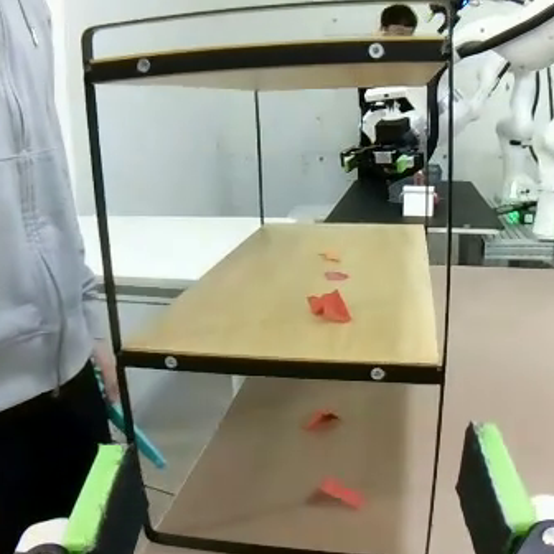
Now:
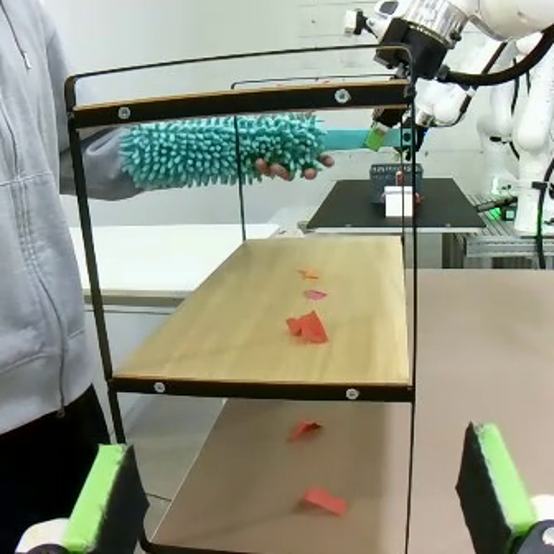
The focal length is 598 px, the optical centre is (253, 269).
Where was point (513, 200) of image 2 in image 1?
[532, 204]
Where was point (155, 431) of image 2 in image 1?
[164, 425]
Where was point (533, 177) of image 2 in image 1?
out of view
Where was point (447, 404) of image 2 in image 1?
[468, 399]
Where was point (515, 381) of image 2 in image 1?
[537, 378]
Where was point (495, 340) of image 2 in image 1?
[516, 337]
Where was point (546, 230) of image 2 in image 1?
out of view
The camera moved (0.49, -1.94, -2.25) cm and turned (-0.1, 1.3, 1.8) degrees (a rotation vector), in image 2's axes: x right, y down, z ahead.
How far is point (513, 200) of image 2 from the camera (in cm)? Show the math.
In image 1: (532, 204)
Lens distortion: too large to triangulate
Estimated depth ≈ 230.5 cm
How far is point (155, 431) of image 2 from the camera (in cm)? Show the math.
In image 1: (164, 425)
Lens distortion: small
Without the rotation = (164, 425) rotated by (0.1, -1.3, -1.8) degrees = (155, 427)
Shift in y = 427 - 431 = -4 px, too small to triangulate
Estimated depth ≈ 220.0 cm
